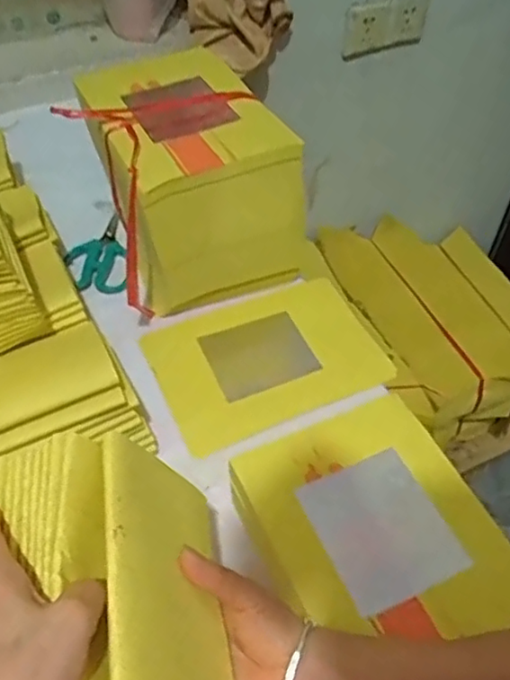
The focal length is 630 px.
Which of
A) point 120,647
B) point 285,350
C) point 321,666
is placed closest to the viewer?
point 120,647

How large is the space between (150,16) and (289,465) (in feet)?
2.62

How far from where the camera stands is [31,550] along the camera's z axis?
1.078 feet

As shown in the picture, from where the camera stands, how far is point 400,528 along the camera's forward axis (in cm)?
46.2

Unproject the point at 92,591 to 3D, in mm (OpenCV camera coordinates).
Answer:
(-79, 122, 306)

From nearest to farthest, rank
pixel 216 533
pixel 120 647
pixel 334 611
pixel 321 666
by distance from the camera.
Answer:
pixel 120 647, pixel 321 666, pixel 334 611, pixel 216 533

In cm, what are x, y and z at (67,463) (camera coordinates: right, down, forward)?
(-10.4, 6.8, 34.9)

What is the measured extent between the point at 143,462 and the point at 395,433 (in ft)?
0.74

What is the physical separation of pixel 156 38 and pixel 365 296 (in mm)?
639

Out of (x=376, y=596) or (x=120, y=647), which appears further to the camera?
(x=376, y=596)

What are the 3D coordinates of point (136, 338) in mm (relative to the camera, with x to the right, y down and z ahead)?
(-127, -2, 678)

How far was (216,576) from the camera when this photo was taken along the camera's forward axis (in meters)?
0.37

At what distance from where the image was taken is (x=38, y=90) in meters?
0.94

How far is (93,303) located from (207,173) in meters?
0.23

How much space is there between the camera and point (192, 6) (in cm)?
99.8

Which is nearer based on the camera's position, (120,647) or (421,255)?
(120,647)

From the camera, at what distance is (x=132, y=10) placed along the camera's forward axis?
97.0cm

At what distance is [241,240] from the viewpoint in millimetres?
648

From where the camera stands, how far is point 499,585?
0.43 meters

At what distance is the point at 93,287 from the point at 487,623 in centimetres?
52.2

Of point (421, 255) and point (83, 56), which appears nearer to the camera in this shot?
point (83, 56)

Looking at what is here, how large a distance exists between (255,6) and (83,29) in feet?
0.90

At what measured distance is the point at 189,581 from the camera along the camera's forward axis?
1.207ft
